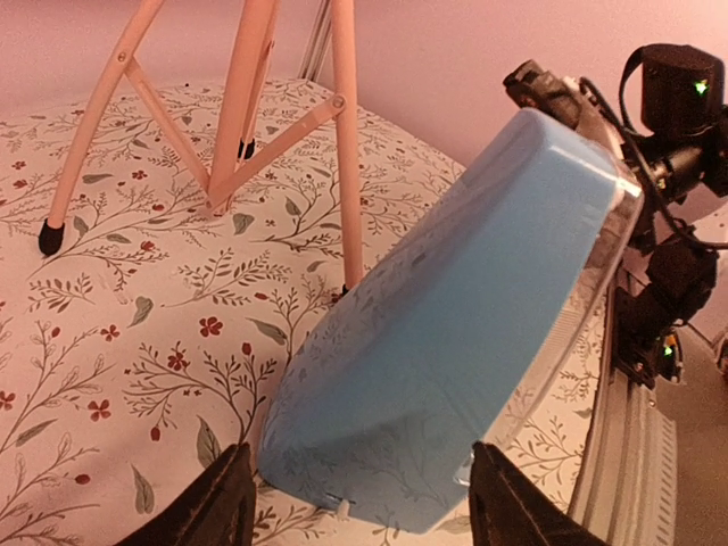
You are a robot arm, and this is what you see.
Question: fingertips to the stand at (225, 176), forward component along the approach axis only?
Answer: ~8.7 inches

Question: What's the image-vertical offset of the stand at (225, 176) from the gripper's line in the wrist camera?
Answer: Up by 1.2 inches

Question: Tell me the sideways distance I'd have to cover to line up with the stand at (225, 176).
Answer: Left by 4.1 inches

